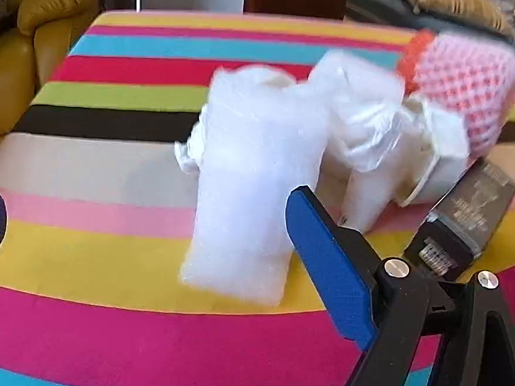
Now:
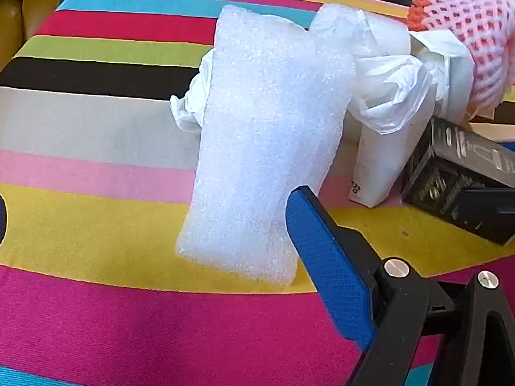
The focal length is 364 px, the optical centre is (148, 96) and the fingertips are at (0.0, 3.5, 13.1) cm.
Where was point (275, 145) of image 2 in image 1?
[260, 191]
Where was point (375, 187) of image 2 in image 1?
[360, 218]
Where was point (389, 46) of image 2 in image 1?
[372, 93]
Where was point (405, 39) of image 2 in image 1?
[393, 85]
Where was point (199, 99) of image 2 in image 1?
[199, 147]
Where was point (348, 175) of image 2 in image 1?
[337, 207]
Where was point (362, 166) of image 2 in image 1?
[350, 200]
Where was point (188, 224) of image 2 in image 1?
[190, 256]
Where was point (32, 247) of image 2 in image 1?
[54, 277]
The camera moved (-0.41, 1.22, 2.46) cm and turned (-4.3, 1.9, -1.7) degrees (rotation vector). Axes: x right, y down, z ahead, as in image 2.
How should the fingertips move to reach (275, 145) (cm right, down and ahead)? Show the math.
Same point in image 1: (260, 191)
Lens distortion: small
Corrected for the turn = (260, 191) rotated by (4.3, -1.9, 1.7) degrees = (243, 165)
Parallax in x = 243 - 275 = -32 px
Pixels from centre = 243 - 148 = 95 px
Depth = (focal length × move right - pixels from centre × move ahead) / parallax = (364 × (-0.41) - 95 × 2.46) / (-32) = (-149.24 - 233.7) / (-32) = -382.94 / (-32) = 12.0 cm
Right of the camera ≈ 4.4 cm
Down from the camera ≈ 1.7 cm
Offset = (right, down, depth) - fingertips = (4.4, 1.7, 12.0) - (0.0, 3.5, 13.1) = (4.4, -1.8, -1.1) cm
If I closed now, would that point be between the fingertips? no
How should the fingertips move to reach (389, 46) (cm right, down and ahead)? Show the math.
Same point in image 1: (372, 93)
Lens distortion: too large to triangulate
Depth by eye ≈ 16.3 cm
Right of the camera ≈ 13.0 cm
Down from the camera ≈ -2.7 cm
Offset = (right, down, depth) - fingertips = (13.0, -2.7, 16.3) - (0.0, 3.5, 13.1) = (13.0, -6.2, 3.2) cm
If I closed now, would that point be between the fingertips? no
